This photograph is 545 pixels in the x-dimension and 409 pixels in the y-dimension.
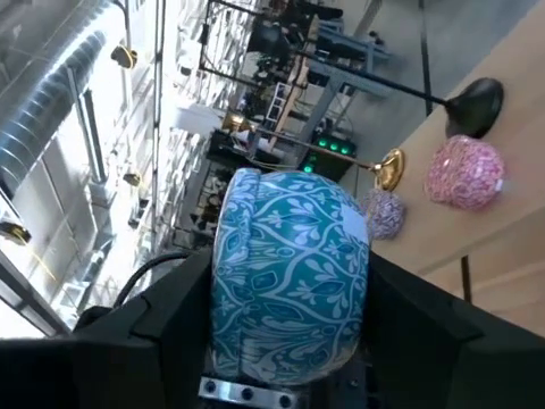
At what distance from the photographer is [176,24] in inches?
174.13

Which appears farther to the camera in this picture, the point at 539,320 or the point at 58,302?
the point at 58,302

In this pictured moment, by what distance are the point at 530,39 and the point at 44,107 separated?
10.235ft

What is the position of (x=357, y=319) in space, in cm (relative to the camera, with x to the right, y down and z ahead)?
(2.0, 2.8, 9.1)

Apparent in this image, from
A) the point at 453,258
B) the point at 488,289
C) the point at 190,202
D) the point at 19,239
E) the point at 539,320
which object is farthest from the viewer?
the point at 190,202

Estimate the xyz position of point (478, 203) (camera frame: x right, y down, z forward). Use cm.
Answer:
(17.3, -0.1, 31.9)

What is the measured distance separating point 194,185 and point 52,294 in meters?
2.244

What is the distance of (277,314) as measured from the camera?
8.6cm

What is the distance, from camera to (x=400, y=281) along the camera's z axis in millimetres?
86

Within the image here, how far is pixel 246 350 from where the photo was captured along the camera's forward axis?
3.52 inches

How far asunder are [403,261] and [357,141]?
3.534 m

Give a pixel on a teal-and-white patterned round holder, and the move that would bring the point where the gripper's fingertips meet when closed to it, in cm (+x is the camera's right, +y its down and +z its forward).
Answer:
(287, 278), offset (-0.1, 0.0, -2.4)

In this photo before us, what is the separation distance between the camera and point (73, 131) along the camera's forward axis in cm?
379.7

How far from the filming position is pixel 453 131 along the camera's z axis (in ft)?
1.240

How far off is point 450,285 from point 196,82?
472.0 centimetres

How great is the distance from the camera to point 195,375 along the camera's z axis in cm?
8.4

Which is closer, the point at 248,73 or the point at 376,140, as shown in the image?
the point at 376,140

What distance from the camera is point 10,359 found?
3.3cm
